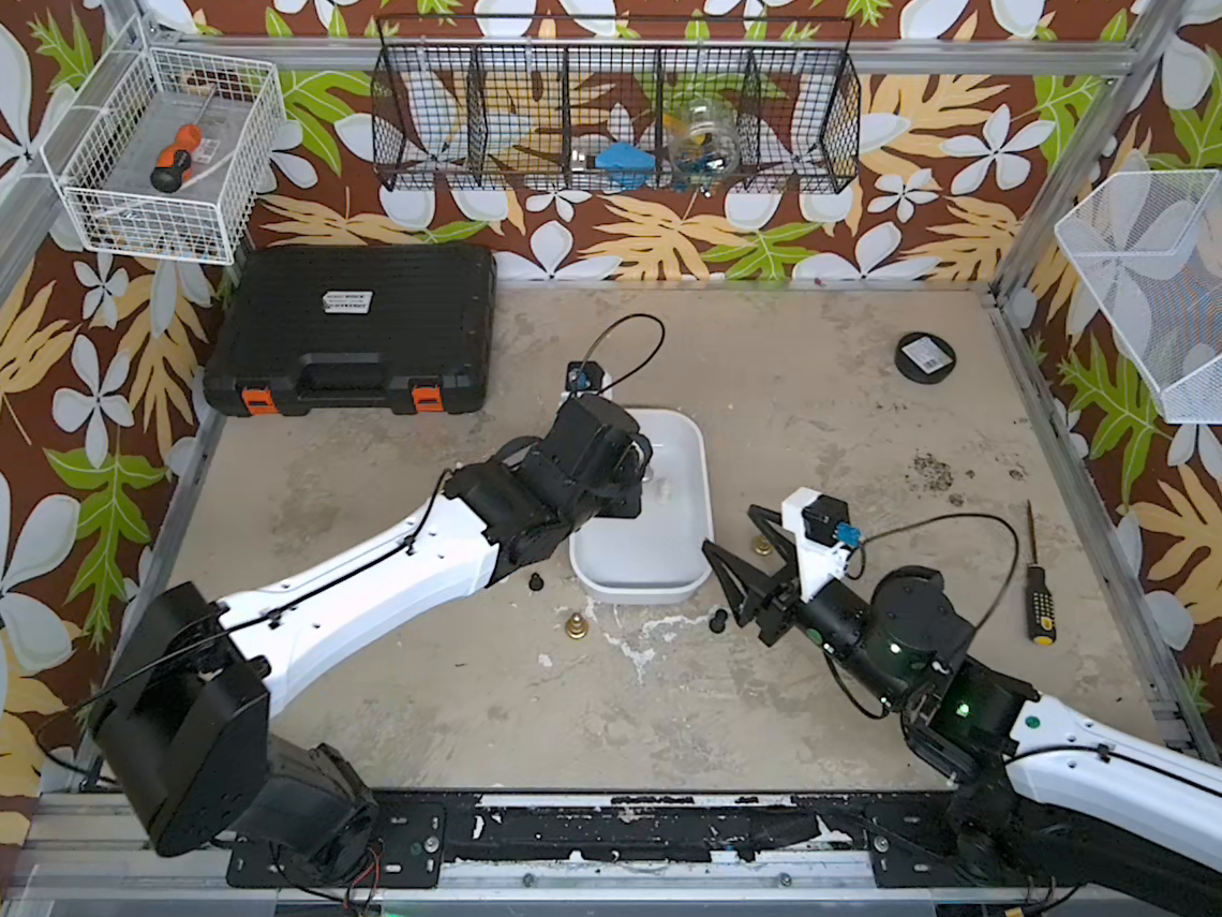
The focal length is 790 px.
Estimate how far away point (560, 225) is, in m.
1.188
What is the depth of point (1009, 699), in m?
0.601
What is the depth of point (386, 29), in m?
0.942
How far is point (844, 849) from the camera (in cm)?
76.5
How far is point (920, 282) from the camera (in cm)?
128.0
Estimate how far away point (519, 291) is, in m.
1.244
